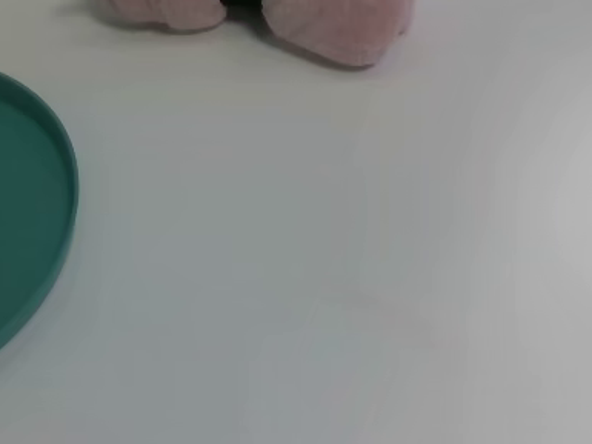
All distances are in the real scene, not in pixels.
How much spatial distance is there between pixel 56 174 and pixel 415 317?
205 mm

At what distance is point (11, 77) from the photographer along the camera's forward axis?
559 mm

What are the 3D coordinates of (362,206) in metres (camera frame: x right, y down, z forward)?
(0.035, -0.008, 0.495)

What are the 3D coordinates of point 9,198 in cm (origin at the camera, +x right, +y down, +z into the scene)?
(-15.2, -1.2, 49.0)

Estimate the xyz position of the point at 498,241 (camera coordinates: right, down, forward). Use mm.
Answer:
(102, 10, 481)

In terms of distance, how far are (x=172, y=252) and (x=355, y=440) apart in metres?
0.136

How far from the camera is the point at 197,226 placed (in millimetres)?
485

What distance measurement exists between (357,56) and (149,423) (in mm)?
255

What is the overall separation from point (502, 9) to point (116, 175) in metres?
0.269

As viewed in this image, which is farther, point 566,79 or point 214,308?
point 566,79

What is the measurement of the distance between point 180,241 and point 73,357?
0.084 m

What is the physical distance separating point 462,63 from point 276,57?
0.111 meters

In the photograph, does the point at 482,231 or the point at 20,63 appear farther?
the point at 20,63

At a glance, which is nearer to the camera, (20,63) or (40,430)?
(40,430)

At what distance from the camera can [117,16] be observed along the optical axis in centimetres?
58.3

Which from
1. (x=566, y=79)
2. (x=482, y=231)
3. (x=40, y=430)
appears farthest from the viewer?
(x=566, y=79)

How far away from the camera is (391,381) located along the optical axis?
0.426 m

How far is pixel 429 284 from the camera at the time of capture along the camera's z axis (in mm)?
462

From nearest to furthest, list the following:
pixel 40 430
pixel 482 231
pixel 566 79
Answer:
1. pixel 40 430
2. pixel 482 231
3. pixel 566 79

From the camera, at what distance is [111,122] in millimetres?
536

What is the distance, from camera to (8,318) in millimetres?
440

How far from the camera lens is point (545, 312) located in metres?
0.453

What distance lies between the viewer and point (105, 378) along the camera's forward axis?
1.392 feet
